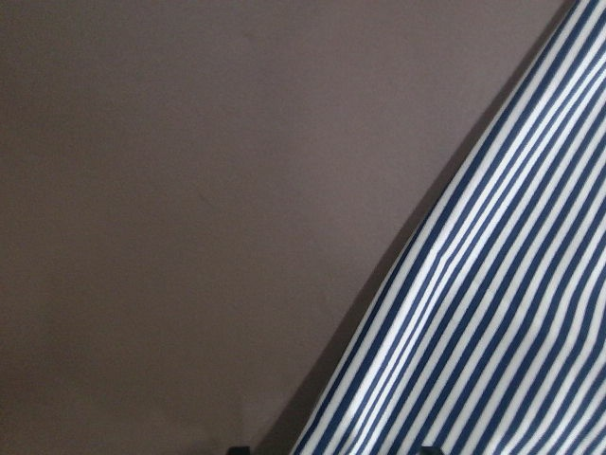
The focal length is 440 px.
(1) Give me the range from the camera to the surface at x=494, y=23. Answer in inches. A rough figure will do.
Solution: Looks like 7 inches.
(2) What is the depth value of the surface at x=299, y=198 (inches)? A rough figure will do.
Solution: About 7 inches.
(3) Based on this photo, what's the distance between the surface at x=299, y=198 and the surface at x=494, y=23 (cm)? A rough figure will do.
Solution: About 11 centimeters, straight-line.
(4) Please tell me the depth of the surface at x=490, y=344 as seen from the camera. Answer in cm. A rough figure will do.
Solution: Somewhere near 17 centimeters.
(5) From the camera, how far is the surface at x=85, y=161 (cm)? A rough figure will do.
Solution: It's about 17 centimeters away.
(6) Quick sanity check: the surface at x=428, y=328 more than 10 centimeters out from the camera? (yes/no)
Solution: Yes.
